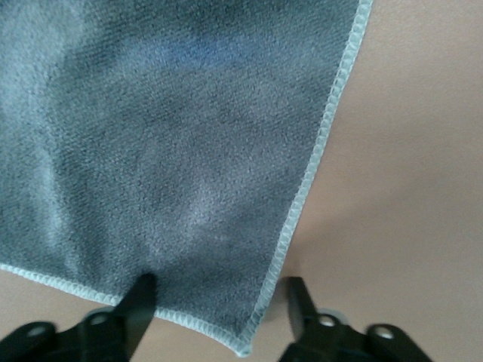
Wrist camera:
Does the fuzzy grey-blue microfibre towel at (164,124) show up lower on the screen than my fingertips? No.
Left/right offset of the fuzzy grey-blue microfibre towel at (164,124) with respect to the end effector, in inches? Should be 1.0 inches to the left.
